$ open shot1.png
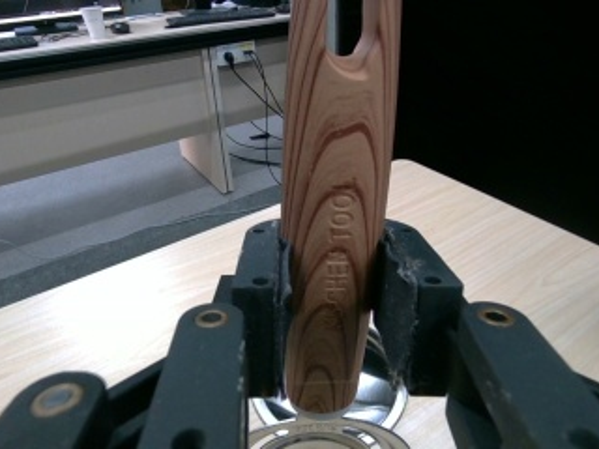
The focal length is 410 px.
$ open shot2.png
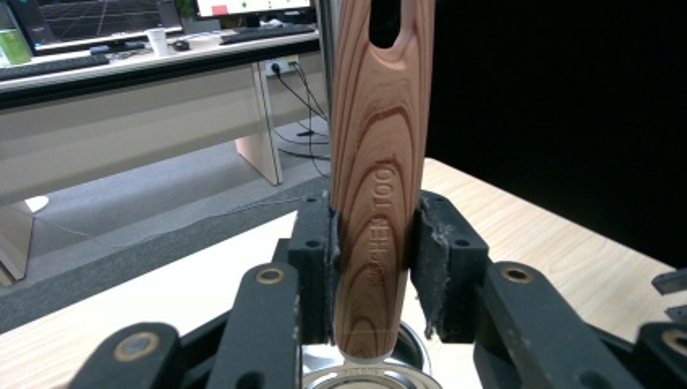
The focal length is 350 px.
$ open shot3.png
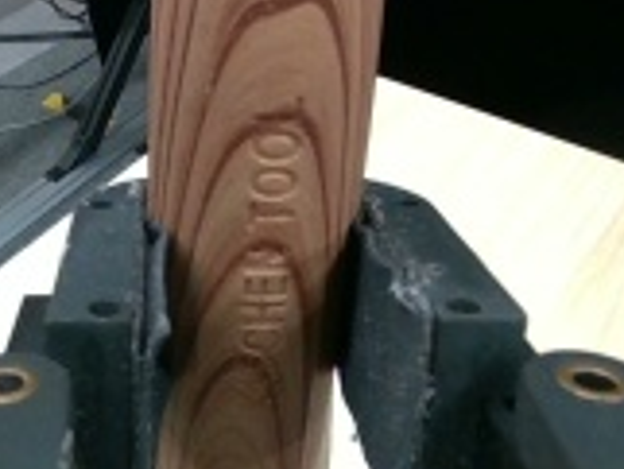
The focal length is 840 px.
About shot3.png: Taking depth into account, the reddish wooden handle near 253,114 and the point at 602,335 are 49.4 cm apart.
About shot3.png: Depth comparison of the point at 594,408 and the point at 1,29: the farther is the point at 1,29.
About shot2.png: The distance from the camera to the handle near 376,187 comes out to 8.9 cm.
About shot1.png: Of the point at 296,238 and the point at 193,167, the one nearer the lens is the point at 296,238.
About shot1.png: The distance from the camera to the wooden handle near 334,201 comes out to 8.8 cm.
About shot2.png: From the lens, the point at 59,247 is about 162.7 cm away.
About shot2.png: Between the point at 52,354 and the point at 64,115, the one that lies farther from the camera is the point at 64,115.
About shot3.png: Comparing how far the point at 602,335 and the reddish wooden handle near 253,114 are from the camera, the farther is the point at 602,335.
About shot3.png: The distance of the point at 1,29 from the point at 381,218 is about 222.2 cm.
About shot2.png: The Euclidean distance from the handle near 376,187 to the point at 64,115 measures 166.3 cm.
